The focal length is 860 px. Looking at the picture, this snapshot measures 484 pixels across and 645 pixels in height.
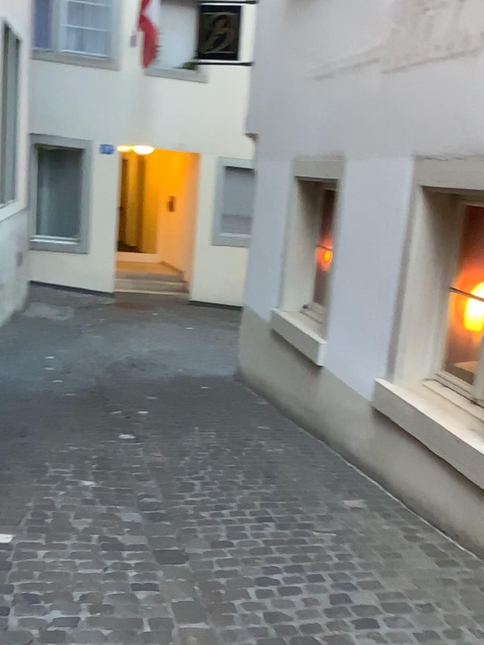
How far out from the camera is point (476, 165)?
12.3 ft

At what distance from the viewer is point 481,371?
13.6ft

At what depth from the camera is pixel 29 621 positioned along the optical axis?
2.68 m

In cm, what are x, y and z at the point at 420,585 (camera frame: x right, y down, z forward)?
(67, 99, 315)

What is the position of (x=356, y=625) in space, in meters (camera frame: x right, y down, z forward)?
(0.38, 1.00, 2.78)

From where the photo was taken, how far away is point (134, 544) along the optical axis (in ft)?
11.4

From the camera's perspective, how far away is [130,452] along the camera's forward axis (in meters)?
4.94

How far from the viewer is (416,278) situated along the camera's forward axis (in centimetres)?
445

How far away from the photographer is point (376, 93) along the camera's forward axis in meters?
4.99

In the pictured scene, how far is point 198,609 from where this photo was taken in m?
2.88

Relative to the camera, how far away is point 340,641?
2.66 metres

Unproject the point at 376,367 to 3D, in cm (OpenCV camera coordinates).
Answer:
(75, 25, 479)
